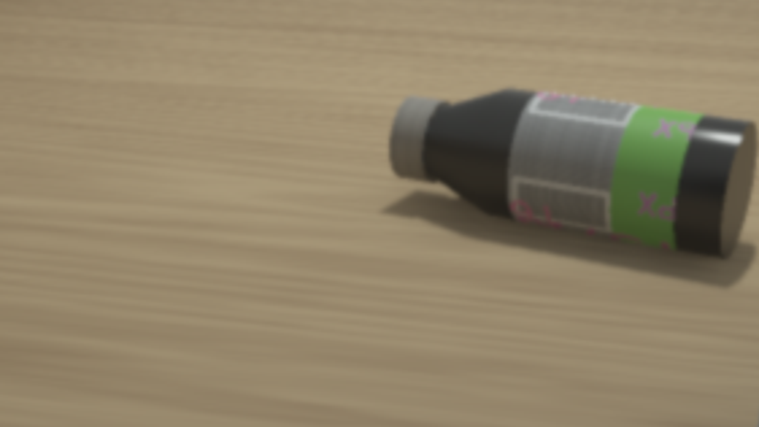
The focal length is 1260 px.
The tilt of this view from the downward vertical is 72°.
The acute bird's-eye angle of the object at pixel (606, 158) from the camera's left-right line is 27°.
